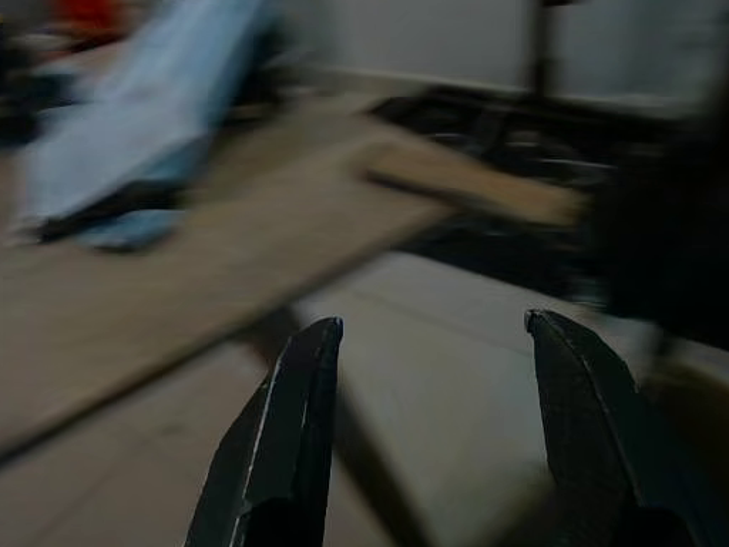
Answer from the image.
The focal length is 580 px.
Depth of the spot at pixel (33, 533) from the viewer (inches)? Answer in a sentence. The depth of the spot at pixel (33, 533) is 36.3 inches.
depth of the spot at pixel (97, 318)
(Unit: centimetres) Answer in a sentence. The distance from the camera to the spot at pixel (97, 318) is 29.9 centimetres.
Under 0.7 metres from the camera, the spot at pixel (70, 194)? yep
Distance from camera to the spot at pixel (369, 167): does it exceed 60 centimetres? nope
